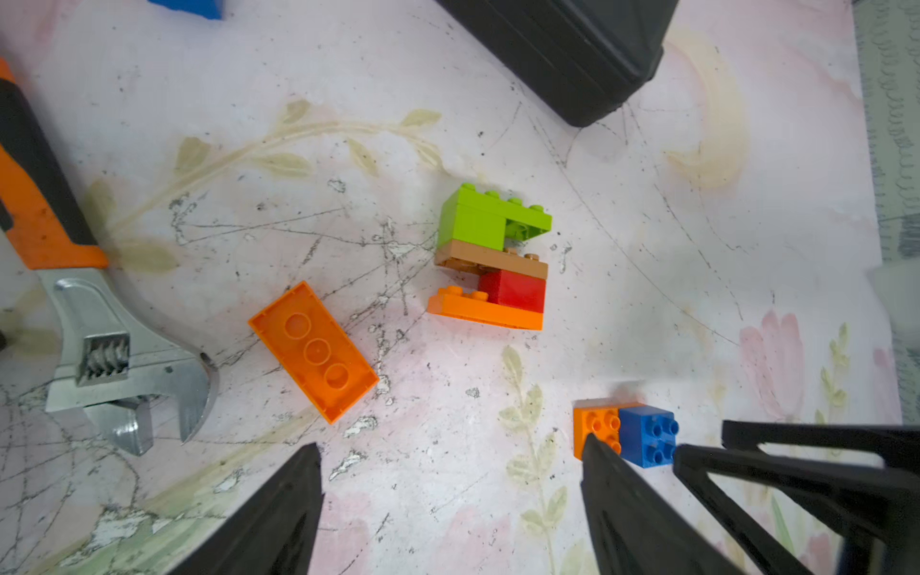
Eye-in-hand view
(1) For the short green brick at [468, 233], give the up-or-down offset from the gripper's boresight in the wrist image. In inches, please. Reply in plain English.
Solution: It's 1.1 inches up.
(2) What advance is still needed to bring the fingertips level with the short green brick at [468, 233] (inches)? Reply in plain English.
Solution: About 4.3 inches, forward only.
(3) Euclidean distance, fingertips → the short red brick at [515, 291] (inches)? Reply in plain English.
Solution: The gap is 4.3 inches.
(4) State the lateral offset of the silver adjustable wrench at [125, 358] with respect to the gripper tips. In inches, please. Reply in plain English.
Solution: It's 5.6 inches to the left.
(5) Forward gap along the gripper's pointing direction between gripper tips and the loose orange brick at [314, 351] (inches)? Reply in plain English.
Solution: 2.8 inches ahead.
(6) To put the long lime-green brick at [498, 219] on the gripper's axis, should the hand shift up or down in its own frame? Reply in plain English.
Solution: Move the gripper up.
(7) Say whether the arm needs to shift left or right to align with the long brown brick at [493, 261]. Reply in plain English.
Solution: I'm going with right.
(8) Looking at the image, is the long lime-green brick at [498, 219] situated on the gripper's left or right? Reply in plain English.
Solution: For the long lime-green brick at [498, 219], it's right.
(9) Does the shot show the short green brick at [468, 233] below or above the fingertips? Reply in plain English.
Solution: The short green brick at [468, 233] appears above the fingertips in the shot.
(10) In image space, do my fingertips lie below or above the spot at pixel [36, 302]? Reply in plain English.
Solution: The fingertips appear below the spot at pixel [36, 302] in the camera image.
